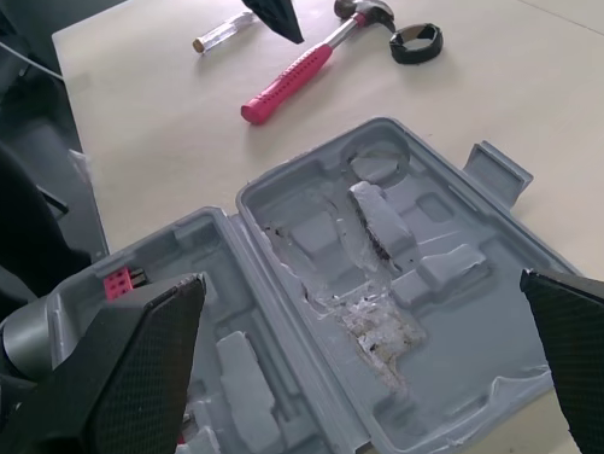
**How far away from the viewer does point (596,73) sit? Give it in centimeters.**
33.4

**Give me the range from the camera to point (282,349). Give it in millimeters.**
226

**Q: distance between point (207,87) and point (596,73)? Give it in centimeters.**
32.3

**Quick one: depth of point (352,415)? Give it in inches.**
7.8

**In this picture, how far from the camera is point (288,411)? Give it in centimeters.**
21.2

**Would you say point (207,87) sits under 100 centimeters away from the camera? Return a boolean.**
true

